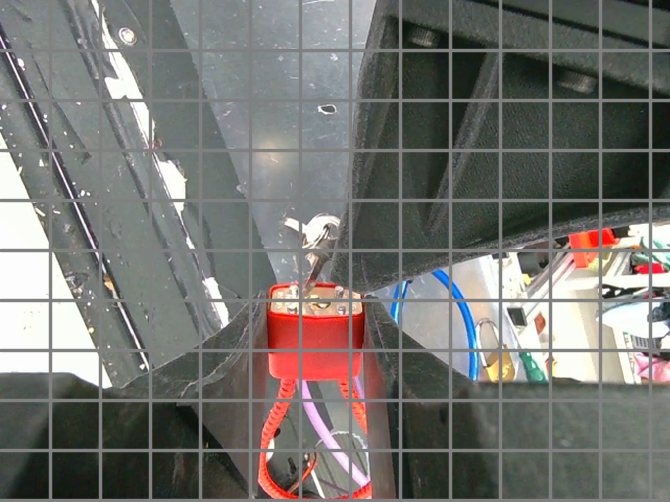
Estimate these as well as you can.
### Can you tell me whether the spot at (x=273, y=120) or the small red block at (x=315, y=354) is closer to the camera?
small red block at (x=315, y=354)

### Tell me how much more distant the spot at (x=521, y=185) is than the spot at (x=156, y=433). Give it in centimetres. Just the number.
4.1

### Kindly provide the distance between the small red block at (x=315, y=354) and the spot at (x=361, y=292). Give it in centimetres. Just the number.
3.1

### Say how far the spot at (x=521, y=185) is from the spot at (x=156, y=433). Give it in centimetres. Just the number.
8.4

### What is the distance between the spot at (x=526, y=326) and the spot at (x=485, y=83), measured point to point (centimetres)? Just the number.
66.0

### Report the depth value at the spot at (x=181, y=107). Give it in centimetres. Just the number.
32.7

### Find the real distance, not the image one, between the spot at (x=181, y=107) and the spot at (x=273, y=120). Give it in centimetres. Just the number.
8.9

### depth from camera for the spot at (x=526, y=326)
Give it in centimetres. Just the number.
65.7

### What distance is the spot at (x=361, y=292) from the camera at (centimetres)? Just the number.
12.4

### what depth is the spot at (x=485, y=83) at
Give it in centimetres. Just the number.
7.5

